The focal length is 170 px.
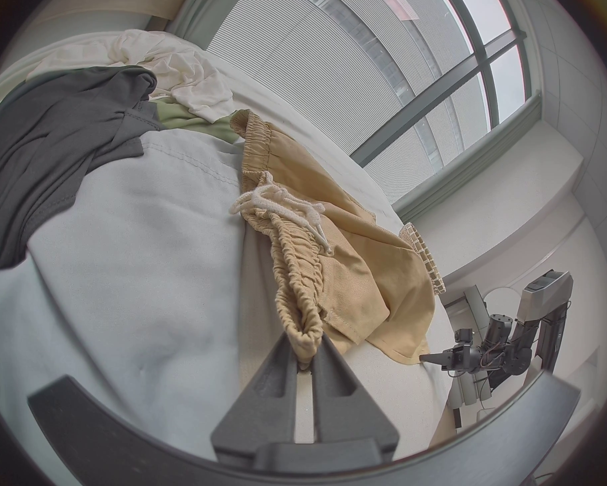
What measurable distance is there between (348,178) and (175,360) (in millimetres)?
660

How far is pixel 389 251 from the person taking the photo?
19.2 centimetres

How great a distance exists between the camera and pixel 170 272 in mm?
82

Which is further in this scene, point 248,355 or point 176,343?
point 248,355

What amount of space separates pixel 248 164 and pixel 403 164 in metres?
1.676

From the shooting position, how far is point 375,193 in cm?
91.2

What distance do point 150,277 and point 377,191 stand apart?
1199 millimetres

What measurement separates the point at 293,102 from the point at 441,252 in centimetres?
201.3

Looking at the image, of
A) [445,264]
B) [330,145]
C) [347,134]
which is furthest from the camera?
[445,264]

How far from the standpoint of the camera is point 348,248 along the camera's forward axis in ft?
0.425

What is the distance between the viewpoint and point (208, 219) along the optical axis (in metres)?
0.120

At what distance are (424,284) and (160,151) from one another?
0.314m

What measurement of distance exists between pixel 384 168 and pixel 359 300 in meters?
1.621

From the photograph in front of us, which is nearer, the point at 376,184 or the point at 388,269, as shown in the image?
the point at 388,269

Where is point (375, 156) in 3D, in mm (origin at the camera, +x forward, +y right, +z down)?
(1274, 598, -709)

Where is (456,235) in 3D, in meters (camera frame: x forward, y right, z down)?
(1.504, 1.675, -0.070)

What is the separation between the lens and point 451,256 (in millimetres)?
1525

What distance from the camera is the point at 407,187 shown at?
1591 mm

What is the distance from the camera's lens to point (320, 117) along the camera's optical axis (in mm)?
1051

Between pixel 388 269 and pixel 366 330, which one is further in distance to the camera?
pixel 388 269

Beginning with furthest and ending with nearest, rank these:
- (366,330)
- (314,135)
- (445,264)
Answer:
(445,264), (314,135), (366,330)

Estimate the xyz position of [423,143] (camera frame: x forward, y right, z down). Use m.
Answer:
(1.200, 1.063, -0.870)

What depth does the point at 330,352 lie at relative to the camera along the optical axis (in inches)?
2.53
